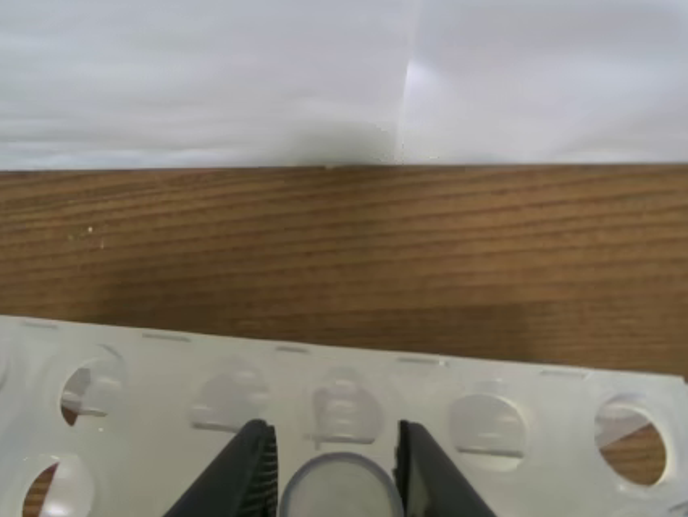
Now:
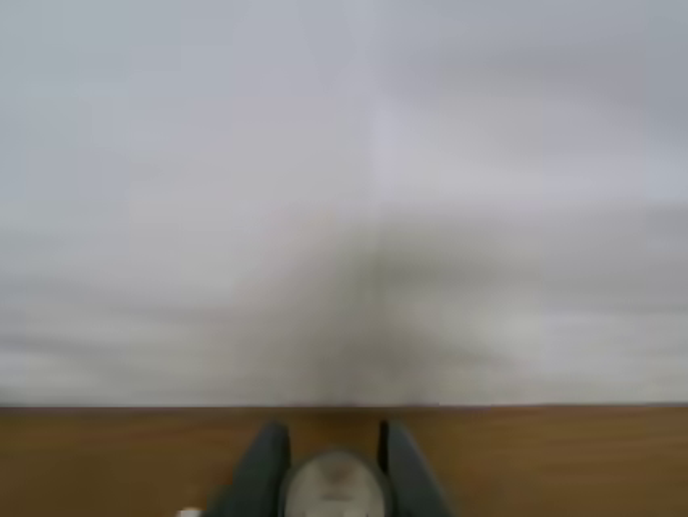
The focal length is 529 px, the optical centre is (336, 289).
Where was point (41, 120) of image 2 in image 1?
out of view
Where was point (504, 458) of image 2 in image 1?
[624, 256]
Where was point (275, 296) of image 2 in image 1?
out of view
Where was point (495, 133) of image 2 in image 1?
out of view
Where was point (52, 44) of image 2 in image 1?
out of view
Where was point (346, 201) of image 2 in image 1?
out of view
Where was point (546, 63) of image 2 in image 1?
out of view
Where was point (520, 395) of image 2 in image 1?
[648, 157]
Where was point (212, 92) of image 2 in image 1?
out of view
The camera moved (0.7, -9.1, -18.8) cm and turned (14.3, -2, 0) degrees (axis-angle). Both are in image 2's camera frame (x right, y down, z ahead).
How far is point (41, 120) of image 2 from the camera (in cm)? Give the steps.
Same point in image 1: out of view, so can't triangulate
Depth by eye: about 26.5 cm
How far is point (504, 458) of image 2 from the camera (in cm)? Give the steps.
Same point in image 1: (624, 256)
Lens distortion: small
Corrected for the turn = (624, 256) rotated by (-14.3, 2, 0) degrees = (653, 390)
Disparity in x = 653 - 504 = 149 px
Pixels from centre = 653 - 336 = 317 px
Depth = (focal length * move right - pixels from centre * move ahead) / disparity = (529 * 0.7 - 317 * (-18.8)) / 149 = (370.3 - (-5959.6)) / 149 = 6329.9 / 149 = 42.5 cm
